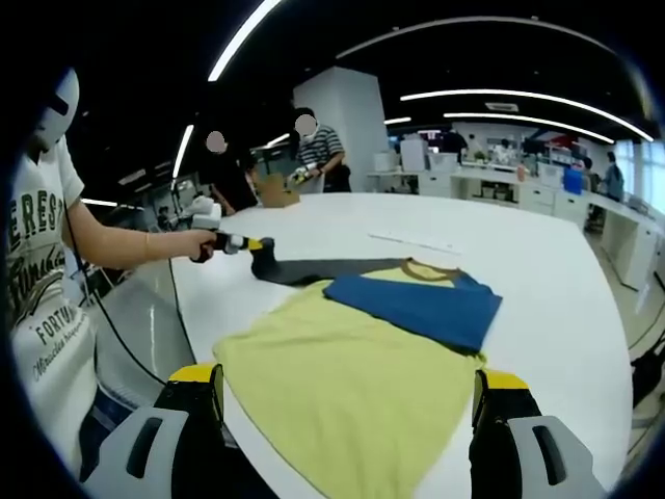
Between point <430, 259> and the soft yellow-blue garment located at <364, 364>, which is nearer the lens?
For the soft yellow-blue garment located at <364, 364> versus point <430, 259>, closer to the camera is the soft yellow-blue garment located at <364, 364>.
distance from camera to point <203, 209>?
The camera depth at point <203, 209> is 15.0 inches.
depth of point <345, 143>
Seen from the camera, point <345, 143> lies at a depth of 104.4 inches.
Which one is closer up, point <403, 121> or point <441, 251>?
In the depth comparison of point <403, 121> and point <441, 251>, the closer one is point <441, 251>.
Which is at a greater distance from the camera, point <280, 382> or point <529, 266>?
Between point <529, 266> and point <280, 382>, the one that lies farther from the camera is point <529, 266>.
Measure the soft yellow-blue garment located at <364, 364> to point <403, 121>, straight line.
distance from the soft yellow-blue garment located at <364, 364> to point <403, 121> is roughly 218.1 inches
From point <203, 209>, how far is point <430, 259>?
The vector from point <203, 209> to point <430, 259> has a length of 20.1 inches.
